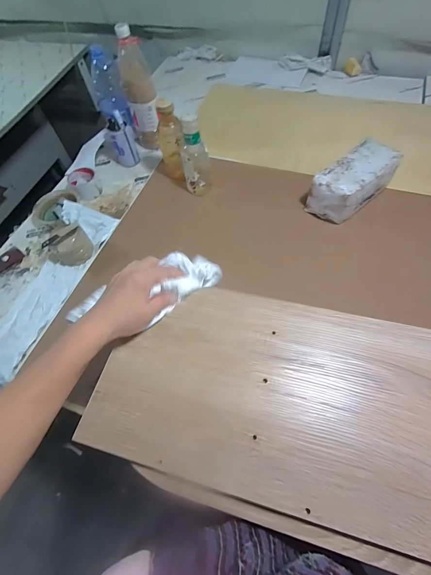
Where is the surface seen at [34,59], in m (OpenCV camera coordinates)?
(-0.825, -1.035, 1.311)

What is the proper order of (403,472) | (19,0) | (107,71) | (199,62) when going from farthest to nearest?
1. (19,0)
2. (199,62)
3. (107,71)
4. (403,472)

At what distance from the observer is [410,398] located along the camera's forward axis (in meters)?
0.331

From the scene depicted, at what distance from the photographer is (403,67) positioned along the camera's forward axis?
104.3 centimetres

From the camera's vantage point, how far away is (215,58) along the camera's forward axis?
1.196 meters

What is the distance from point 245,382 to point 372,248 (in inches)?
20.25

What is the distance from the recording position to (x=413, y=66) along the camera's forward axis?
1.029 meters

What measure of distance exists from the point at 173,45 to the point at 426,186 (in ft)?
3.990

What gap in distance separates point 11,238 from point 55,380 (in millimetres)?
687

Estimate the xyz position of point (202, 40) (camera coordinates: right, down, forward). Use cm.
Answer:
(-5.6, -107.0, 124.9)

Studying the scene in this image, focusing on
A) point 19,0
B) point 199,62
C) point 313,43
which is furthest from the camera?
point 19,0

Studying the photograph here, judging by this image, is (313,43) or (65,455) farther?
(65,455)

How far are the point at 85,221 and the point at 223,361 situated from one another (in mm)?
602

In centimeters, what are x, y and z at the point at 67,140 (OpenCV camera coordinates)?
(-91.9, -91.3, 178.6)

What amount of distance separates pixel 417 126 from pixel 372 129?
0.434 feet

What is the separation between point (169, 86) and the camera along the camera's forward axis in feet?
3.717

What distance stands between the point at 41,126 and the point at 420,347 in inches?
78.86

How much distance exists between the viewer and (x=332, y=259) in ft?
2.401

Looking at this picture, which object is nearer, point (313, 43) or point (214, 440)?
point (214, 440)

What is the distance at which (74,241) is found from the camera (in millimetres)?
702

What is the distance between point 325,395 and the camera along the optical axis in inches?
13.42

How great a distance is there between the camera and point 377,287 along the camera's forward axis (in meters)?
0.669

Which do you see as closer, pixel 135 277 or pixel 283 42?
pixel 135 277
